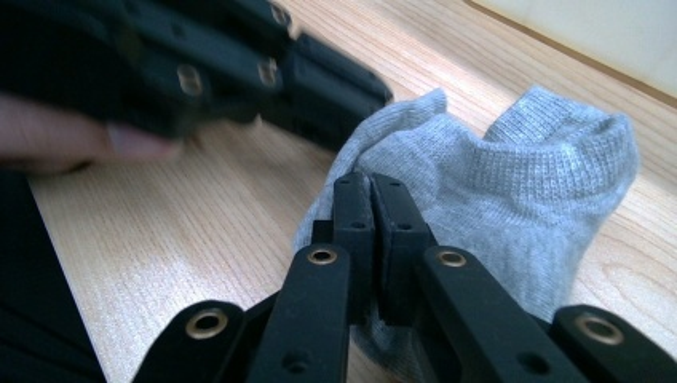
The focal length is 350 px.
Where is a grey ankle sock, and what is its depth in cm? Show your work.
Pixel: (513, 192)
Endpoints: (345, 146), (602, 221)
Size in the image = sqrt((602 - 345)^2 + (221 - 146)^2) = 268 px
Actual size ≈ 6.5 cm
Depth = focal length * actual size / size in the image = 350 * 6.5 / 268 = 8.5 cm
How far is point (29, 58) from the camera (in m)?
0.07
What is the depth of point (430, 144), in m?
0.09
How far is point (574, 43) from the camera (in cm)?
15.7
